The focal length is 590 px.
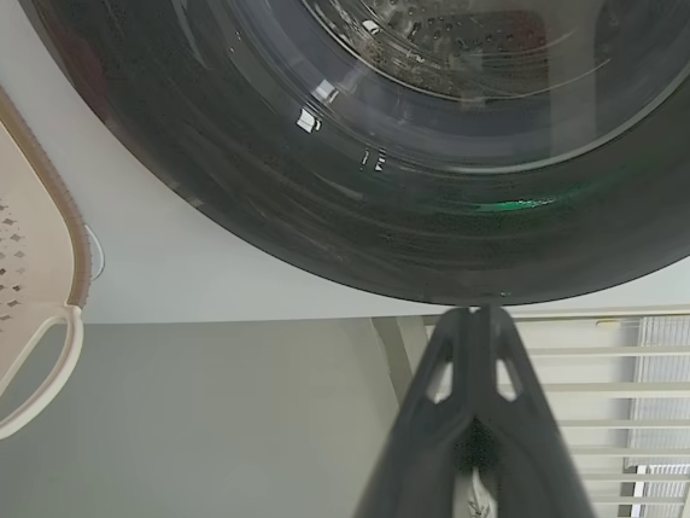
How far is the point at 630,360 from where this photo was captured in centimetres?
186.1

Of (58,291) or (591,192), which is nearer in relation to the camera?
(591,192)

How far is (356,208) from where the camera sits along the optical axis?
431 mm

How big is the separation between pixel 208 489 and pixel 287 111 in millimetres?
719

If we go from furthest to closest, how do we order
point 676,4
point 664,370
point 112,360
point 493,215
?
point 664,370
point 112,360
point 493,215
point 676,4

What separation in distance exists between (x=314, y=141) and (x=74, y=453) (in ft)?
1.618

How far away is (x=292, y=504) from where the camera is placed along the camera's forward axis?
1218mm

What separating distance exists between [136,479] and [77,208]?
1.379 ft

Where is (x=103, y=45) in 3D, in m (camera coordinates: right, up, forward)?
(-0.140, 0.126, 0.387)

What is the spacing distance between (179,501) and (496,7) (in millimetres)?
786

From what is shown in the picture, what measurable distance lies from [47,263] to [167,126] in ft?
0.628

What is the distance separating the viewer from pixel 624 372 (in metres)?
1.902

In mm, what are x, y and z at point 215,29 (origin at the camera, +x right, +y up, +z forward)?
(-78, 142, 392)

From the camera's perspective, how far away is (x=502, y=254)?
414mm

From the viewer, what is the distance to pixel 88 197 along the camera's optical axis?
1.713 feet

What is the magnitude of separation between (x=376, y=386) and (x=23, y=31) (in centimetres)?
154.3

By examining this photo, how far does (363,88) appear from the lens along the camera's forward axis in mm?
436

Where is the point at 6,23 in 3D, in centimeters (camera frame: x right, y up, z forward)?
(-21.6, 15.3, 43.2)

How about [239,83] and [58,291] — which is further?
[58,291]

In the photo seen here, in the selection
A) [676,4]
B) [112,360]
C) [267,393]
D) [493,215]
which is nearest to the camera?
[676,4]

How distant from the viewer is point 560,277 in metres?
0.404

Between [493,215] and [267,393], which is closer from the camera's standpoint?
[493,215]

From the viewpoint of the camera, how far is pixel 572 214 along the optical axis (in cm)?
39.4
